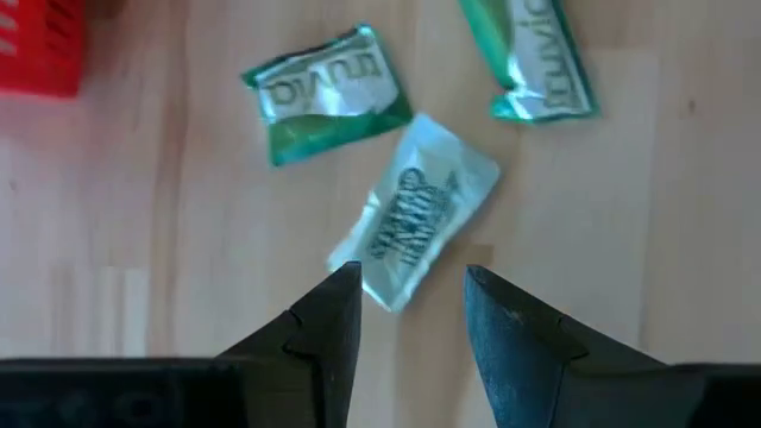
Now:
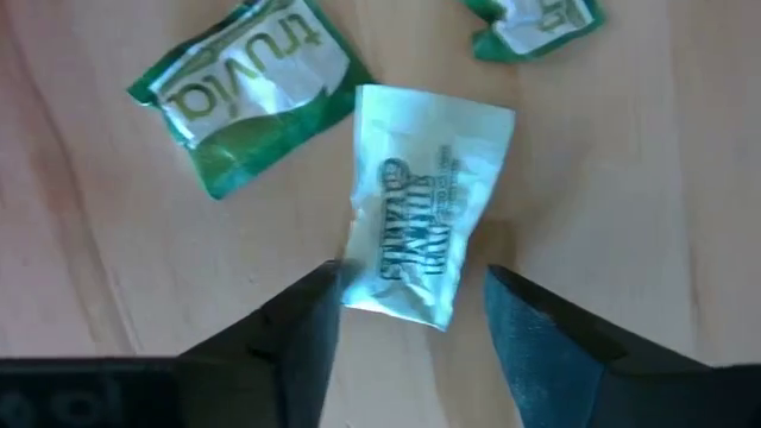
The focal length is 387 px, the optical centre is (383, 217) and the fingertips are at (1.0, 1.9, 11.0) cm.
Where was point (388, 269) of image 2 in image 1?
[376, 247]
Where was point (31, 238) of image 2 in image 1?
[142, 159]
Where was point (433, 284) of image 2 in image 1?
[403, 272]
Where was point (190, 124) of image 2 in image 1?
[274, 107]
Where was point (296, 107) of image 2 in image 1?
[350, 115]
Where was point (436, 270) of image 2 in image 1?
[411, 261]
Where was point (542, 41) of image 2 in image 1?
[543, 113]
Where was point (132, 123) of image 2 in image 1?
[237, 97]
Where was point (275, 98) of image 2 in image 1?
[337, 105]
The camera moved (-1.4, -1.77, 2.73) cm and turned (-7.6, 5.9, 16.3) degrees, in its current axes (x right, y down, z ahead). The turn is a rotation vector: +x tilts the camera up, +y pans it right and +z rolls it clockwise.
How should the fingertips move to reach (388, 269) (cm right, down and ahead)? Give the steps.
In image 1: (376, 247)
Lens distortion: small
Corrected for the turn = (376, 247) rotated by (7.6, -5.9, -16.3) degrees = (338, 203)
Shift in y = 203 - 269 = -66 px
Pixels from centre = 203 - 217 = -14 px
Depth = (focal length * move down - pixels from centre * move ahead) / shift = (387 * (-1.77) - (-14) * 2.73) / (-66) = (-684.99 - (-38.22)) / (-66) = -646.77 / (-66) = 9.8 cm
Right of the camera = (x - centre x) * depth / focal length = (388 - 383) * 9.8 / 387 = 0.1 cm
Down from the camera = (y - centre y) * depth / focal length = (269 - 217) * 9.8 / 387 = 1.3 cm
Offset = (right, down, depth) - fingertips = (0.1, 1.3, 9.8) - (1.0, 1.9, 11.0) = (-0.9, -0.6, -1.2) cm
Would the fingertips close on that exact spot? yes
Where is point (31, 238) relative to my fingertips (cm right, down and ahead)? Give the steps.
In image 1: (142, 159)
Lens distortion: small
Corrected for the turn = (142, 159) rotated by (7.6, -5.9, -16.3) degrees = (63, 183)
Shift in y = 183 - 238 = -55 px
Pixels from centre = 183 - 217 = -34 px
Depth = (focal length * move down - pixels from centre * move ahead) / shift = (387 * (-1.77) - (-34) * 2.73) / (-55) = (-684.99 - (-92.82)) / (-55) = -592.17 / (-55) = 10.8 cm
Right of the camera ≈ -10.0 cm
Down from the camera ≈ 0.6 cm
Offset = (right, down, depth) - fingertips = (-10.0, 0.6, 10.8) - (1.0, 1.9, 11.0) = (-11.0, -1.3, -0.2) cm
Would the fingertips close on that exact spot? no
